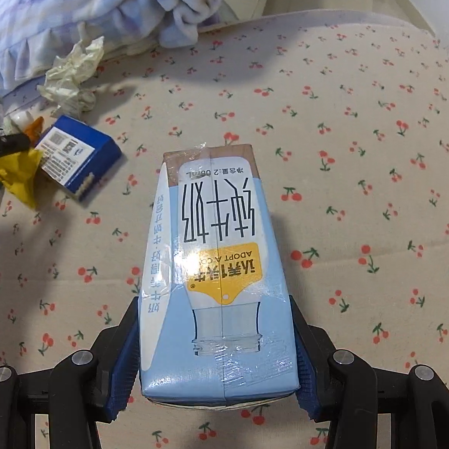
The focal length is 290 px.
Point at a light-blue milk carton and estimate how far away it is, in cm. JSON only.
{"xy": [217, 342], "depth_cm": 7.3}
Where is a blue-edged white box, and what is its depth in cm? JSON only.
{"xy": [79, 153], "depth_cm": 21.8}
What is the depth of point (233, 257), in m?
0.09
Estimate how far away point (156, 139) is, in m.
0.24
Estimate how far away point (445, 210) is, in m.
0.17
